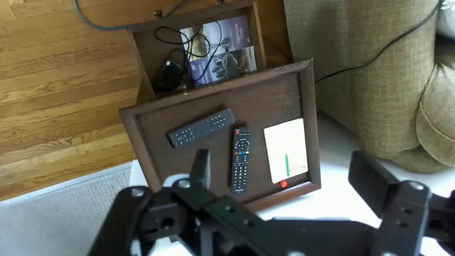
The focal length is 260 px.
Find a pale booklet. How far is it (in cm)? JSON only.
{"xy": [285, 135], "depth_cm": 77.4}
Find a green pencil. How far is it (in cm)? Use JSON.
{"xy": [286, 153], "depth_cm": 79.5}
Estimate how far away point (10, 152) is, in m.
1.221
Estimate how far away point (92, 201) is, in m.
1.401
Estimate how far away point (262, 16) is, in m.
1.261
